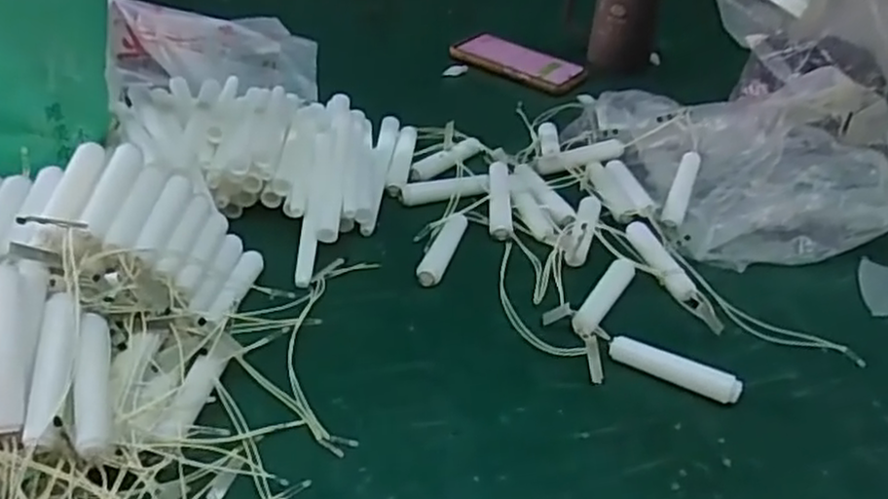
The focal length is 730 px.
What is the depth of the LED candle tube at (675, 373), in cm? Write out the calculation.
Edge pixels: (608, 344), (740, 394)
Real span ≈ 9.8 cm
Span in pixels = √((740 − 608)² + (394 − 344)²) = 141 px
Depth = focal length × real span / span in pixels = 730 × 9.8 / 141 = 50.7 cm
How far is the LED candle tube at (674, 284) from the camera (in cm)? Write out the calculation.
Edge pixels: (628, 224), (719, 333)
Real span ≈ 11.5 cm
Span in pixels = √((719 − 628)² + (333 − 224)²) = 142 px
Depth = focal length × real span / span in pixels = 730 × 11.5 / 142 = 59.1 cm
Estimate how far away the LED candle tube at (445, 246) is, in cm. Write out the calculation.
Edge pixels: (458, 214), (423, 286)
Real span ≈ 6.6 cm
Span in pixels = √((458 − 423)² + (286 − 214)²) = 80 px
Depth = focal length × real span / span in pixels = 730 × 6.6 / 80 = 60.2 cm
